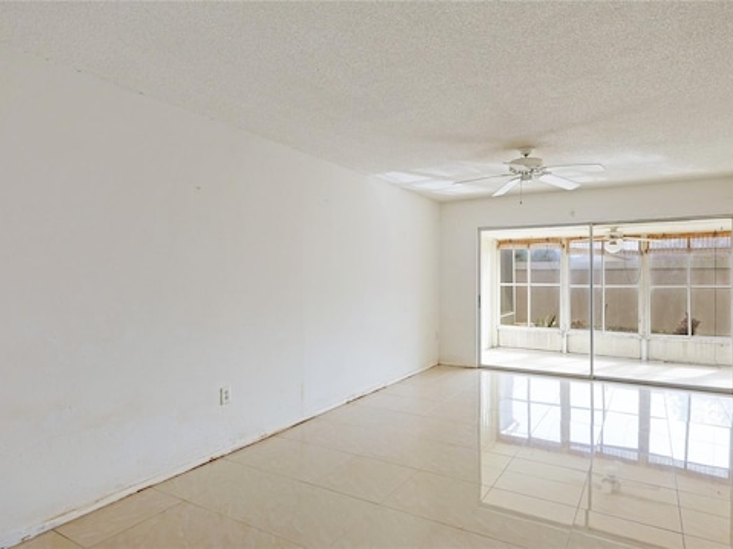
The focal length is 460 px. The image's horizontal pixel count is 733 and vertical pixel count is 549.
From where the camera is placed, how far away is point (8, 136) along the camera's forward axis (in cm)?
230

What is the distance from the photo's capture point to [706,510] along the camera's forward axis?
88.8 inches

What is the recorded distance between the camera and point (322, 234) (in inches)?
167

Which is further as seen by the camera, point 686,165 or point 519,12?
point 686,165

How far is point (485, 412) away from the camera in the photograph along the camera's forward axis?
13.4 feet

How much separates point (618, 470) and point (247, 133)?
3440mm

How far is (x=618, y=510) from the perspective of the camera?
2.31 meters

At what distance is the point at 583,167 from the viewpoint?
382 centimetres

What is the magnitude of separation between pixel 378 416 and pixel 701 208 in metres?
3.98

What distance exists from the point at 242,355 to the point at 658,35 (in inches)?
123

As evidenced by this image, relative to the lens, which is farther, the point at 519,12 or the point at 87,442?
the point at 87,442

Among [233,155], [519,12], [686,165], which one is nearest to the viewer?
[519,12]

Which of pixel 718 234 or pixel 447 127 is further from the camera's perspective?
pixel 718 234

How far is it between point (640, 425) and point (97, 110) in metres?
4.37

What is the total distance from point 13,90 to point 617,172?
4.56 metres

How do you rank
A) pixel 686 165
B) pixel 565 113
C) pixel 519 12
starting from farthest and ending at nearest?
1. pixel 686 165
2. pixel 565 113
3. pixel 519 12

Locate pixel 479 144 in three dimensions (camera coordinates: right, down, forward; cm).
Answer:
(89, -102, 351)

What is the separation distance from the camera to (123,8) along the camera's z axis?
6.31 ft

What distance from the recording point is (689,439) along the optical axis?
3234mm

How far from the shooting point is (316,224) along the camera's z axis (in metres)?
4.16

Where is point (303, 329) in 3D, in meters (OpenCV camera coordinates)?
(-0.52, 0.47, 4.02)

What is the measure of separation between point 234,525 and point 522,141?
10.2 feet

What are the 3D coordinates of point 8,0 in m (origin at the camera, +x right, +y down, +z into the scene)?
(-1.37, -1.06, 1.93)
